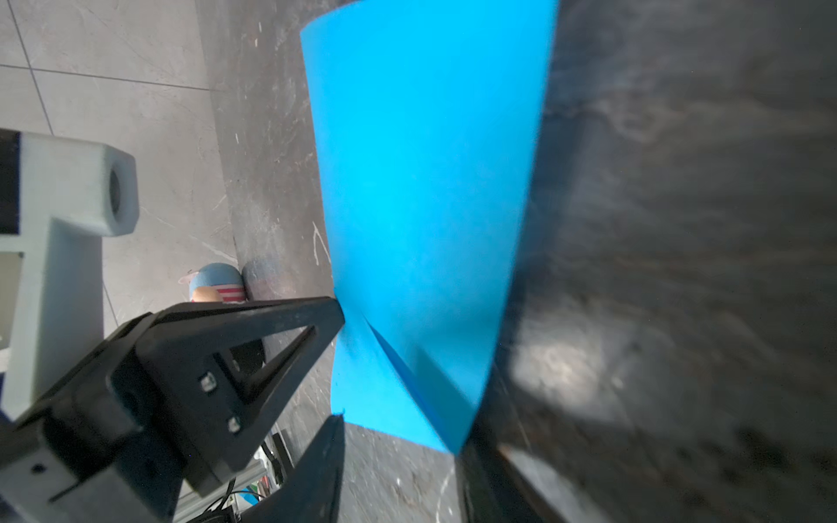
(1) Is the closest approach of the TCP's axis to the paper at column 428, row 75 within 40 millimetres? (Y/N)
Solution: N.
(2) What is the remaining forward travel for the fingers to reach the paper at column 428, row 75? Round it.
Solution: Estimated 2 centimetres.
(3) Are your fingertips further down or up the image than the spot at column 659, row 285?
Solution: In the image, the fingertips appear further down.
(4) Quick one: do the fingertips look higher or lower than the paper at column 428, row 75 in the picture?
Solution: In the picture, the fingertips appear lower than the paper at column 428, row 75.
